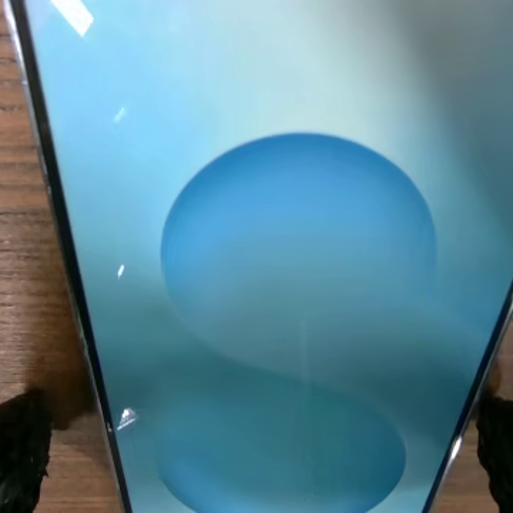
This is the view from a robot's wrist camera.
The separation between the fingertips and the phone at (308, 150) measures 6 centimeters.
